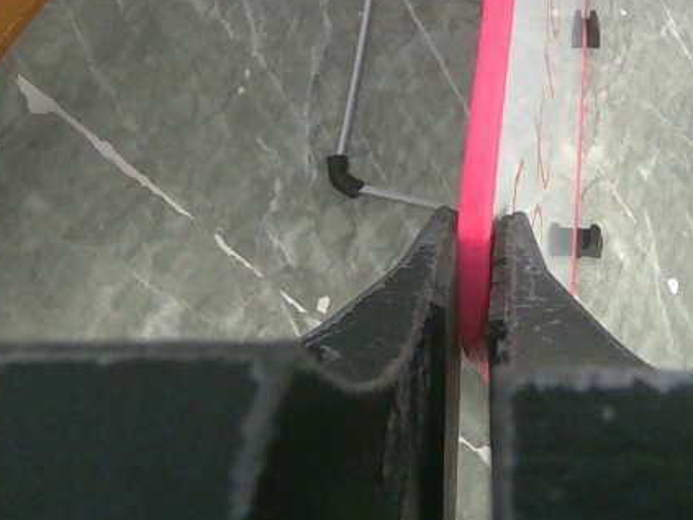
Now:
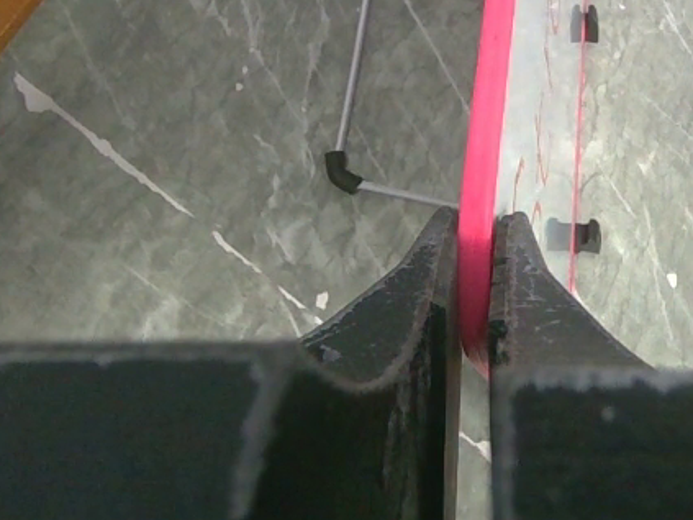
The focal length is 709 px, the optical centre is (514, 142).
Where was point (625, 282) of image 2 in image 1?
[626, 288]
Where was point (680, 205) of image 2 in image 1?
[681, 211]
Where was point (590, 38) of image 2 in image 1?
[592, 44]
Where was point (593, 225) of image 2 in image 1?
[595, 230]
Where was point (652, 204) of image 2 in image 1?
[653, 209]
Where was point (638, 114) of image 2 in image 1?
[639, 119]
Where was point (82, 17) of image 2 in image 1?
[85, 19]
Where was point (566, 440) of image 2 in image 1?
on the gripper
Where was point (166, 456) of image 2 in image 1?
on the gripper
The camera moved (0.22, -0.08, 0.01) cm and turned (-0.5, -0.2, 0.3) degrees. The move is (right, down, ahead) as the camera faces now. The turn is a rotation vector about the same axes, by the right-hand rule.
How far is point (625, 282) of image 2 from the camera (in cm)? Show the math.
In image 1: (626, 288)
Lens distortion: small
With the camera's turn undone = (626, 288) rotated by (0.5, 0.2, -0.3) degrees = (629, 281)
Shift in x = 629 - 625 = 4 px, too small to triangulate
Depth by eye ≈ 46.7 cm
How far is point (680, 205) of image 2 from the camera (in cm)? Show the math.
In image 1: (681, 211)
Lens distortion: small
With the camera's turn undone = (681, 211) rotated by (0.5, 0.2, -0.3) degrees = (684, 204)
Shift in x = 684 - 680 = 4 px, too small to triangulate
Depth by eye ≈ 51.9 cm
